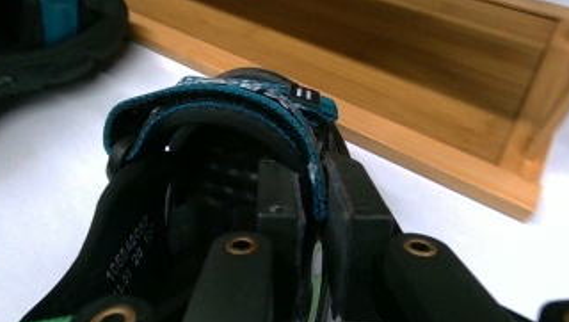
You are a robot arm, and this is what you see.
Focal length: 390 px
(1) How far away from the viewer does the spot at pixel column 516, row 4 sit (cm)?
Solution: Roughly 31.8 centimetres.
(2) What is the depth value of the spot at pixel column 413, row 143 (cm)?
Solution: Roughly 21.3 centimetres.
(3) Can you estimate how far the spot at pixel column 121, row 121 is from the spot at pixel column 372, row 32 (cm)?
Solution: Roughly 22.1 centimetres.
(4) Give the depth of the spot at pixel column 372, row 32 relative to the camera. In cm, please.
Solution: Roughly 29.3 centimetres.
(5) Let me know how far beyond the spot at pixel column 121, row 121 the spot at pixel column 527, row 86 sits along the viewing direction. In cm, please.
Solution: Roughly 12.6 centimetres.
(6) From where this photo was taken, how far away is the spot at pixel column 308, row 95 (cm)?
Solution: Roughly 14.6 centimetres.
